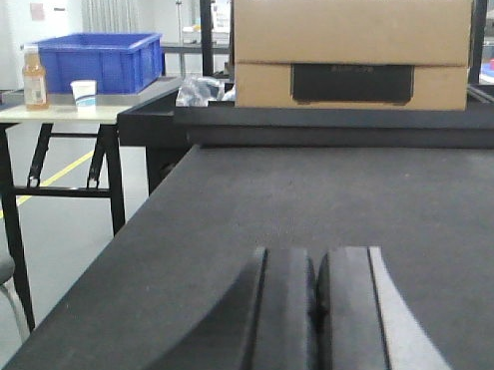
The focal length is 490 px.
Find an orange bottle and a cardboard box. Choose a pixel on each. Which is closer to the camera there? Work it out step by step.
Orange bottle: pixel (35, 78), depth ≈ 135.5 cm
Cardboard box: pixel (351, 51), depth ≈ 92.3 cm
Comparison: 92.3 < 135.5
Closer: cardboard box
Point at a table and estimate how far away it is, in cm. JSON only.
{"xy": [40, 115], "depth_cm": 132.3}
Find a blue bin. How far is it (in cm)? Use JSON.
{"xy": [98, 60], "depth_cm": 139.0}
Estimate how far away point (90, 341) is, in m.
0.415
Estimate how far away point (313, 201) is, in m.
0.703
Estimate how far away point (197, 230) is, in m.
0.619
